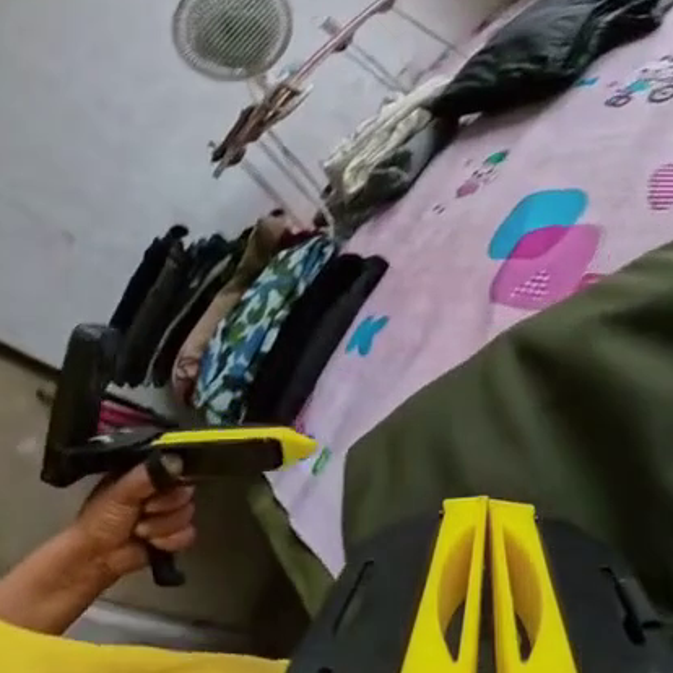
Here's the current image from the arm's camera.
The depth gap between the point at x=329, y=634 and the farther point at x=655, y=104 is eighteen inches.
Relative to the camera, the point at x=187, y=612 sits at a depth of seventy-three inches.
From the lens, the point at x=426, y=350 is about twenty-three inches away.
